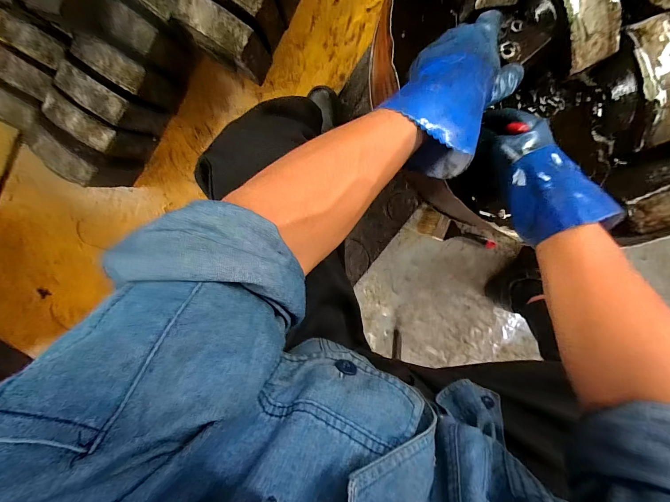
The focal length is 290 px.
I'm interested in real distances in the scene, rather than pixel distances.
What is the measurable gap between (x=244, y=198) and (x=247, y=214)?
2.5cm

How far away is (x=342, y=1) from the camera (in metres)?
0.72

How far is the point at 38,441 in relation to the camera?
0.10 metres

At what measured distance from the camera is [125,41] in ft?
1.98

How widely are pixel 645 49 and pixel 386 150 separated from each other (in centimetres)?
39.3

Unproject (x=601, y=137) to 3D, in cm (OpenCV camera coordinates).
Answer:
(39.2, -16.7, 43.1)

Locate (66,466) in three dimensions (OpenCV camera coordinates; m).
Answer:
(-0.094, 0.075, 0.102)

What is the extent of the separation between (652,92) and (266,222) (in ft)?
1.66

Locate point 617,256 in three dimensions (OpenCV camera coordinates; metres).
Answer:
(0.267, 0.006, 0.275)

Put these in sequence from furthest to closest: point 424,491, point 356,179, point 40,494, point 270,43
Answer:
point 270,43
point 356,179
point 424,491
point 40,494

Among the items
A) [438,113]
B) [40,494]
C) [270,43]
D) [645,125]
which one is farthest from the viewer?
[270,43]

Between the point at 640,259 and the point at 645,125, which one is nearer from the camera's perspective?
the point at 645,125

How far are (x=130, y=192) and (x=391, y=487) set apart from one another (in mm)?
947

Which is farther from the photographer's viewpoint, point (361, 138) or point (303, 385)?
point (361, 138)

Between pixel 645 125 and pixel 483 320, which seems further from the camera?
pixel 483 320

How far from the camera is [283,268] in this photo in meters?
0.19

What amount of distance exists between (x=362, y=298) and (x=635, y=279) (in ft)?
2.03

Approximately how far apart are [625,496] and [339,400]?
204 mm

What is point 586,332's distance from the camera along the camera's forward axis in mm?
274

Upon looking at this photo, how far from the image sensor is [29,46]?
0.60m

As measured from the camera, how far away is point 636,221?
406 millimetres

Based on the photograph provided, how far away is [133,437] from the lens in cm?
11.6

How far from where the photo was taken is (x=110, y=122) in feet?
2.09
